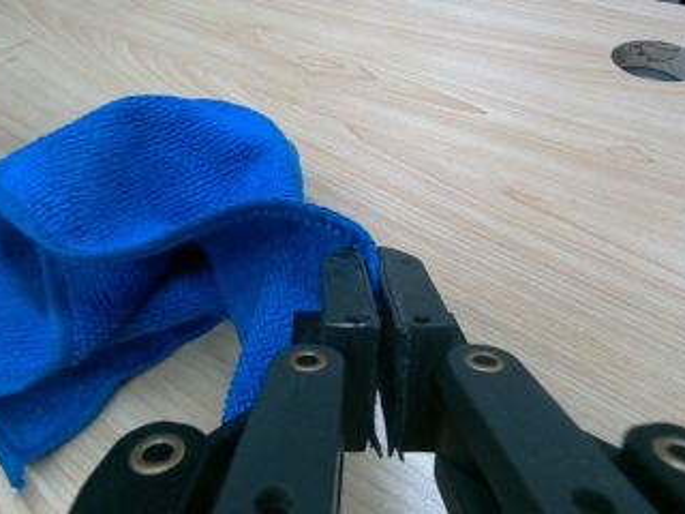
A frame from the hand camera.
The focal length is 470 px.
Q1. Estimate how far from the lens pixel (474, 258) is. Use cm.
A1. 19.5 centimetres

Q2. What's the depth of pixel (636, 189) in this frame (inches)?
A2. 8.5 inches

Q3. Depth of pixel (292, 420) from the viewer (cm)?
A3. 5.7 centimetres

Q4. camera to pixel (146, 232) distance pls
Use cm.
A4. 15.5 centimetres

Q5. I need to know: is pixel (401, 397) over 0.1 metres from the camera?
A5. no

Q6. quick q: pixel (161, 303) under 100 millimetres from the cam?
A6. no

